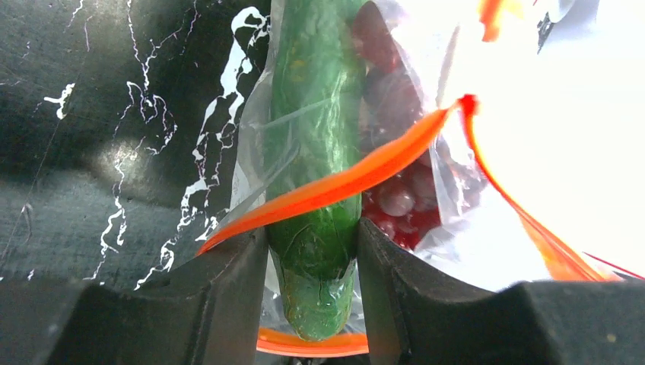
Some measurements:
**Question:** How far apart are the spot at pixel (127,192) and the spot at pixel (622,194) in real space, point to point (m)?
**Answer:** Approx. 0.679 meters

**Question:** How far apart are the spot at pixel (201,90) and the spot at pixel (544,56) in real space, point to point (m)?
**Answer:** Approx. 0.692 meters

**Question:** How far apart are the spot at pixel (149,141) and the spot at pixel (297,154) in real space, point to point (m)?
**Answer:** Approx. 0.094 meters

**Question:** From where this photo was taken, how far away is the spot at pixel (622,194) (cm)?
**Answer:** Approx. 51.6 centimeters

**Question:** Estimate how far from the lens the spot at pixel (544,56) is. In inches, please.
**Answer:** Approx. 24.4 inches

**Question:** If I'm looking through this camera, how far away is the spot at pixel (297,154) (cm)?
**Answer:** Approx. 12.3 centimeters

